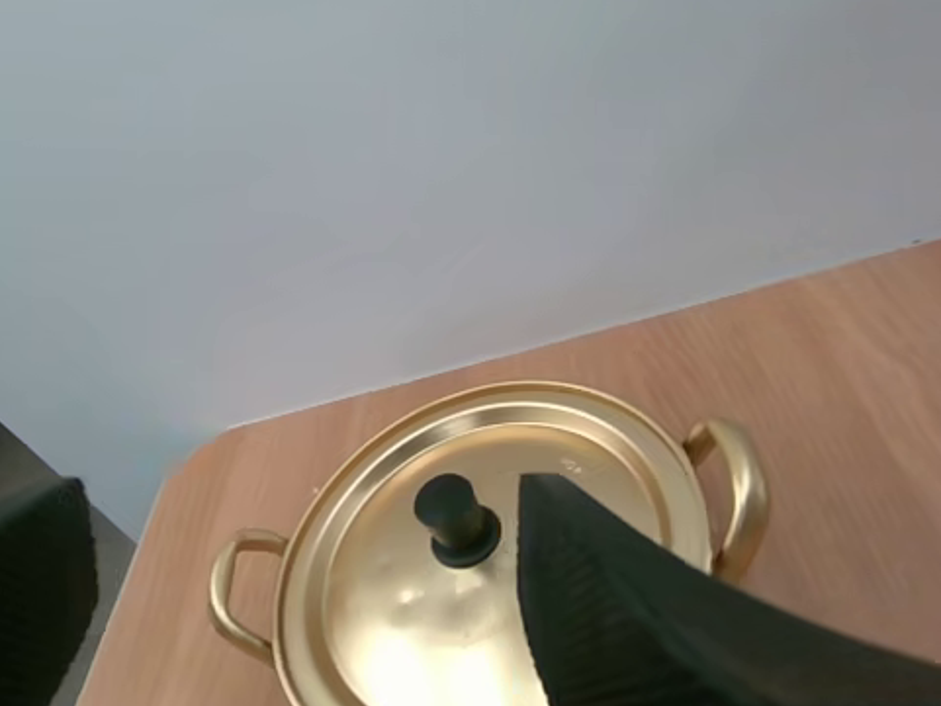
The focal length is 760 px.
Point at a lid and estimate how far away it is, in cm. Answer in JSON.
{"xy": [392, 613], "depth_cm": 28.0}
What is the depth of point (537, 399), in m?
0.331
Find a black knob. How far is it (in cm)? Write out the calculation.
Pixel: (458, 515)
Edge pixels: (436, 478), (478, 562)
Span in pixels = √((478 - 436)² + (562 - 478)²) = 94 px
Actual span ≈ 3.3 cm
Distance = focal length · actual span / span in pixels = 760 · 3.3 / 94 = 26.7 cm
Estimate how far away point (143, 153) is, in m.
0.401
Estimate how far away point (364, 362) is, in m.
0.490
